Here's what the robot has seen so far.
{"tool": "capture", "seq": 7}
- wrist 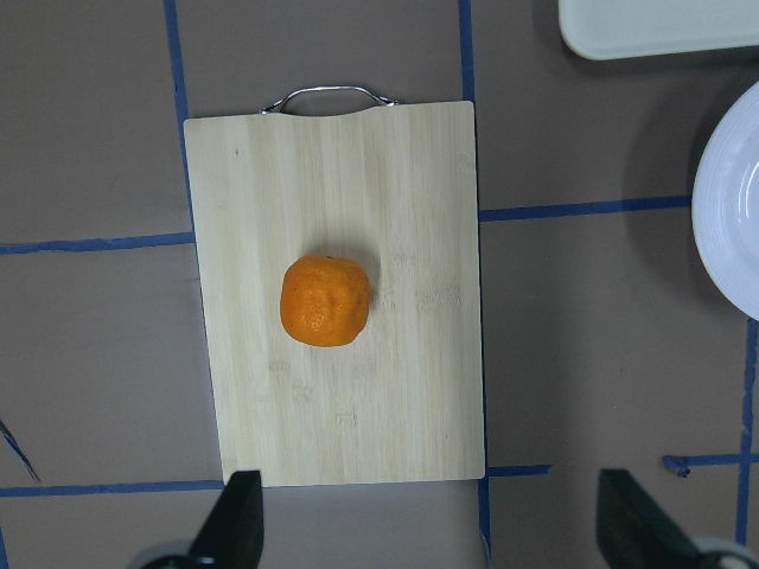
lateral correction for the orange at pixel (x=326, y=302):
left
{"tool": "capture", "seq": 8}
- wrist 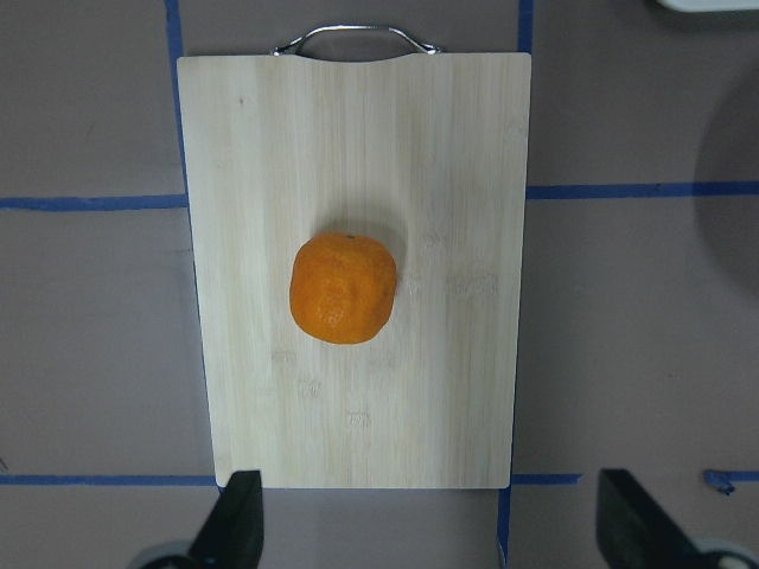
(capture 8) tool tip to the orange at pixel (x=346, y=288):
195 mm
